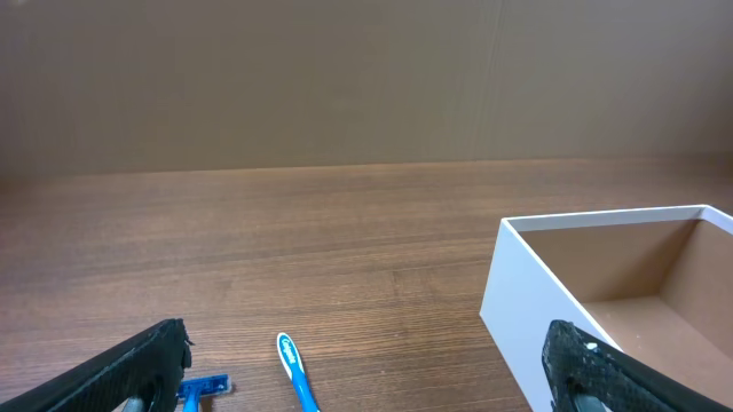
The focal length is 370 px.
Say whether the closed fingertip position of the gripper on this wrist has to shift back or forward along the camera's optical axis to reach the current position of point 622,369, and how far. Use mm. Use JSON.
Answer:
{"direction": "back", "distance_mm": 28}

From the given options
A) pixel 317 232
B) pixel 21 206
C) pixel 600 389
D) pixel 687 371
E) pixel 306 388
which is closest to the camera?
pixel 600 389

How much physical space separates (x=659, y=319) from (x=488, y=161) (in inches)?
14.46

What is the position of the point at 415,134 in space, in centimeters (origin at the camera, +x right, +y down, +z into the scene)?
(7.9, -12.0, 61.2)

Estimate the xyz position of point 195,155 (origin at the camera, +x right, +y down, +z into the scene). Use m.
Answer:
(-0.270, -0.083, 0.583)

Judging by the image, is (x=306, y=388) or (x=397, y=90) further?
(x=397, y=90)

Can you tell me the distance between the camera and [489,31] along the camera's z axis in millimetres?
544

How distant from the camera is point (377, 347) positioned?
30.2cm

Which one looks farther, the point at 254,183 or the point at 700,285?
the point at 254,183

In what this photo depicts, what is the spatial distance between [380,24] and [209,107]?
277 mm

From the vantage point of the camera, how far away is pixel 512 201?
1.716ft

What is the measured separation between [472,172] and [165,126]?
481 millimetres

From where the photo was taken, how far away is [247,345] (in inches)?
11.87

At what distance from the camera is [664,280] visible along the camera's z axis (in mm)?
345

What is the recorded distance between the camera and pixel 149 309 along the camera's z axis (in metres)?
0.333

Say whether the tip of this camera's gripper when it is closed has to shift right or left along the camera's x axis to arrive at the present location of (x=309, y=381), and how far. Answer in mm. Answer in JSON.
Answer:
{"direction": "left", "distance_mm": 41}

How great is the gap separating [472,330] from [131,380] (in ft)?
0.955

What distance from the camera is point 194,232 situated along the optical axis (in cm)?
44.1

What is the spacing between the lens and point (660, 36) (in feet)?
1.900

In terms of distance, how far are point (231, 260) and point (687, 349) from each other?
424mm

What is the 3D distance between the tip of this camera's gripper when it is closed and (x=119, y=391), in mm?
53

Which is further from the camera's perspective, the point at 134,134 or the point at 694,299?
the point at 134,134

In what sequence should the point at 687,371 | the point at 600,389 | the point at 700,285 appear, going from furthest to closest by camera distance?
the point at 700,285 → the point at 687,371 → the point at 600,389

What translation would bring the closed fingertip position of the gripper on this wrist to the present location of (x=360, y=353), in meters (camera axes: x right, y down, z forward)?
(-0.004, 0.083, 0.202)

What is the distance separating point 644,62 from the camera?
0.598m

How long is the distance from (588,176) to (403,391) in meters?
0.506

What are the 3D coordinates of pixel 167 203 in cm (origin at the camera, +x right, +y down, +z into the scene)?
(-27.1, -0.6, 50.3)
